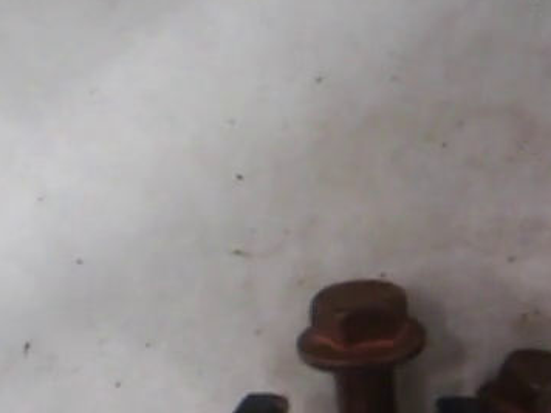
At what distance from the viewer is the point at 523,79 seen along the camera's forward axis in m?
0.119

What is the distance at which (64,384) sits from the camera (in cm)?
13.9

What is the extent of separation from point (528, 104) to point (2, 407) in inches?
4.14

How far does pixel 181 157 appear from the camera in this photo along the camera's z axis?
12.9cm

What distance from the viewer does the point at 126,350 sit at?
13.6 centimetres

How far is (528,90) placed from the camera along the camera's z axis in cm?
11.9

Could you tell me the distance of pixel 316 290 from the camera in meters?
0.129

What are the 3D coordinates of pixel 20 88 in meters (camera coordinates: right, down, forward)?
(-0.042, -0.019, 0.132)

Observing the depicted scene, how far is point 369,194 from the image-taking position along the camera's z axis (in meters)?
0.125

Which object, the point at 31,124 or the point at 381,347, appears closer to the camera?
the point at 381,347

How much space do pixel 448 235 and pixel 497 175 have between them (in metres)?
0.013

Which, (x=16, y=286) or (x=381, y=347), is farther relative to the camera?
(x=16, y=286)

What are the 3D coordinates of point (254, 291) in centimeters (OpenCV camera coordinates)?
(-0.4, 1.5, 13.1)

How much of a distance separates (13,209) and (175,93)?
0.035 metres

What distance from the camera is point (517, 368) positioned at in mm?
115

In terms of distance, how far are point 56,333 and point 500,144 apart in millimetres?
83

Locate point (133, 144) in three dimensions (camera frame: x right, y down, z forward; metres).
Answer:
(-0.023, -0.010, 0.130)

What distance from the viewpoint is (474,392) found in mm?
127

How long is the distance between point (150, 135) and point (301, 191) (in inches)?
1.05
